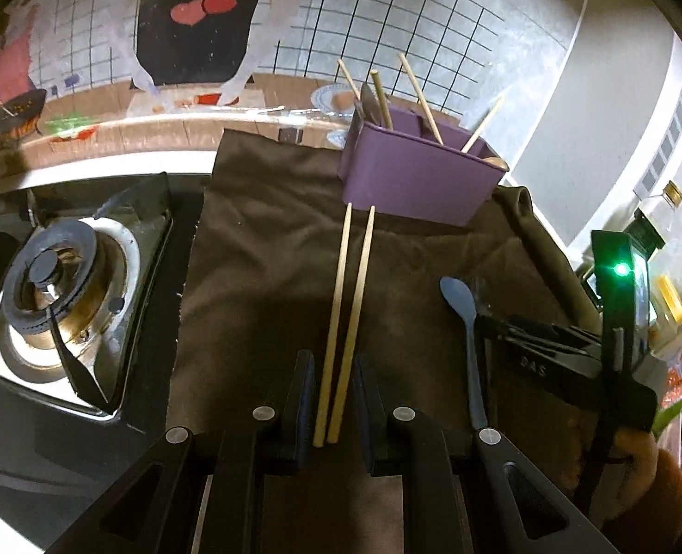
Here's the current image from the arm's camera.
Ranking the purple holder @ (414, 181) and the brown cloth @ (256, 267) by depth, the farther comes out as the purple holder.
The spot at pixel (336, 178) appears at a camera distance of 0.342 m.
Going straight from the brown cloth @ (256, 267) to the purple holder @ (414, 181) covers 0.190 m.
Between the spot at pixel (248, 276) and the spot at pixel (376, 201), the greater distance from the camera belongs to the spot at pixel (376, 201).
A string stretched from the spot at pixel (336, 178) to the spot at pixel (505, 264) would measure 0.244 m.
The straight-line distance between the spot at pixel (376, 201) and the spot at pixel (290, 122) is 0.170 m.
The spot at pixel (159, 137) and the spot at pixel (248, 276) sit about 0.290 m from each other.
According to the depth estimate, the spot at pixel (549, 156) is 0.347 m from the camera.
